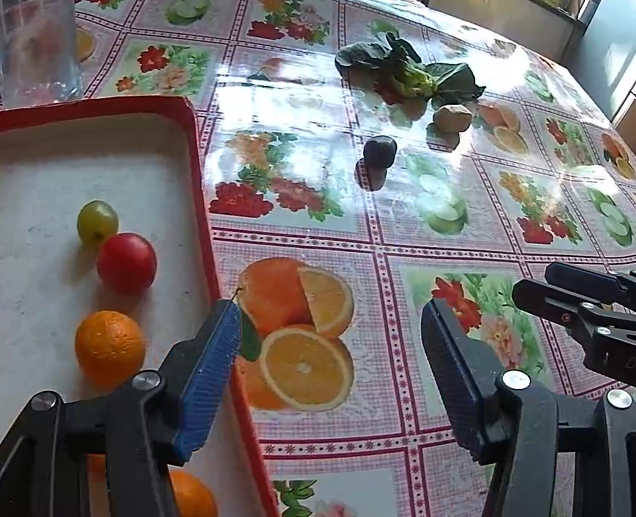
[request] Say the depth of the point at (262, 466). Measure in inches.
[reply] Roughly 5.0 inches.
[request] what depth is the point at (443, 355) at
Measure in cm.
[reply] The depth is 9.7 centimeters.
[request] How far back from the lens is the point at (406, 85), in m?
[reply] Close to 0.351 meters.
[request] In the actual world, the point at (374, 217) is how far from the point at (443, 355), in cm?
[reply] It comes to 17.0 centimeters.
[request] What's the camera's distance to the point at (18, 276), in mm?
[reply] About 166 millimeters.
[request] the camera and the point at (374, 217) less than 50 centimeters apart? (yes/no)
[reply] yes
